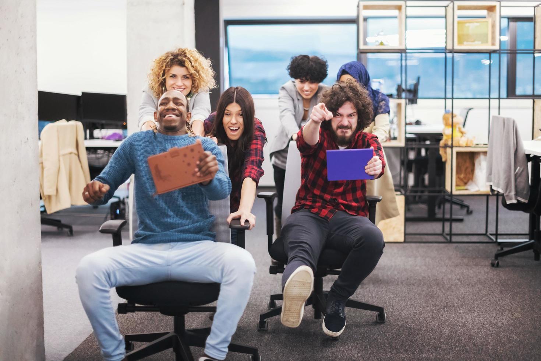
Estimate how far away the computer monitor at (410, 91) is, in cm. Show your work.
Endpoints: (416, 78), (416, 103)
Real size ~ 29.8 cm
Size in the image = 103 - 78 = 25 px
Focal length ~ 490 px
Distance from the camera = focal length * real size / size in the image = 490 * 29.8 / 25 = 584.1 cm
